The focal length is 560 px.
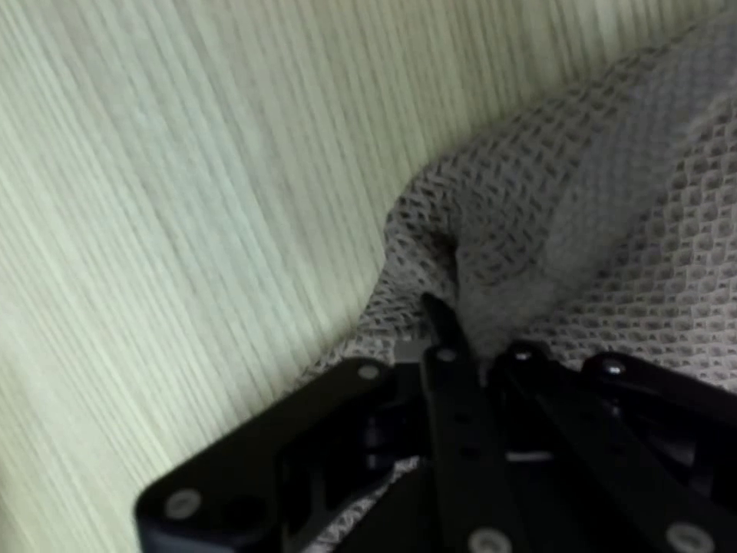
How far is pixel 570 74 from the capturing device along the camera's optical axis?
0.15 meters

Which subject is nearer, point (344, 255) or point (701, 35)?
point (701, 35)

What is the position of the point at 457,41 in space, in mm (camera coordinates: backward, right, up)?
(-147, 23, 62)

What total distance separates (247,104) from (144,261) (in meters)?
0.07

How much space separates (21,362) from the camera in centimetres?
21.8

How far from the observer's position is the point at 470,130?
155mm

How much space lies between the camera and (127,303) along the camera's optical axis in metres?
0.20

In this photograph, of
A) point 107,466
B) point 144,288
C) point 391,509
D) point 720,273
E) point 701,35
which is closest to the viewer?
point 391,509

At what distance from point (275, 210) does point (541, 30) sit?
0.09 m

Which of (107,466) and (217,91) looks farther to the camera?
(107,466)

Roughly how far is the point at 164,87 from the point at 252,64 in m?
0.03

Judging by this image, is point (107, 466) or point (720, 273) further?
point (107, 466)

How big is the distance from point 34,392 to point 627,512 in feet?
0.74

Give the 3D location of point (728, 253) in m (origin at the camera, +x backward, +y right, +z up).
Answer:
(-0.150, 0.094, 0.006)

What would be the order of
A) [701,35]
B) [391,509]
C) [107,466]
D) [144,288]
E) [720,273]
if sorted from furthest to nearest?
[107,466], [144,288], [720,273], [701,35], [391,509]

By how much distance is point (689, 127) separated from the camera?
0.13 metres

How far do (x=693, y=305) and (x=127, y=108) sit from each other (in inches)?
6.84

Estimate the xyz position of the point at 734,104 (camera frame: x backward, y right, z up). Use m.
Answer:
(-0.137, 0.088, 0.041)

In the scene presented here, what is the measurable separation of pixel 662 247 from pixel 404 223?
6.9 cm

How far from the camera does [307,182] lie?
0.554 feet

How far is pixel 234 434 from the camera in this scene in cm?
9.9

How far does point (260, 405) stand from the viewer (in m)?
0.21

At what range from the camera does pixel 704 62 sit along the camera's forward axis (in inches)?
5.04
